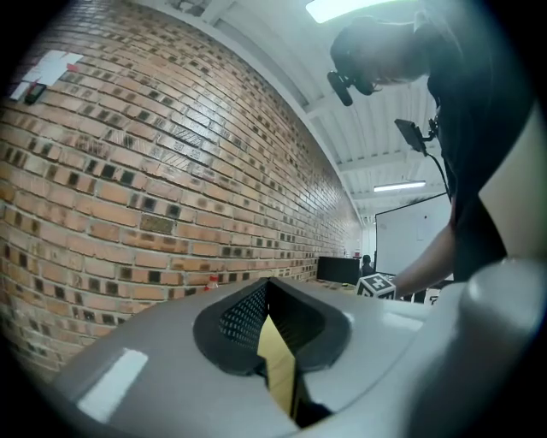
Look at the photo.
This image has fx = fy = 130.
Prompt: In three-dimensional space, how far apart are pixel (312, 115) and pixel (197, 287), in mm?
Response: ~1939mm

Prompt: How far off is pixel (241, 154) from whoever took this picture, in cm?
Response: ~59.5cm

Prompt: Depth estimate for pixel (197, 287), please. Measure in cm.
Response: ~41.4cm

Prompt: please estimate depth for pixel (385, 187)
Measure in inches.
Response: ~91.9in

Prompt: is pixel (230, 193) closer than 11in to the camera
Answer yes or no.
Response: No

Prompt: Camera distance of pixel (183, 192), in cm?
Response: ~40.2cm

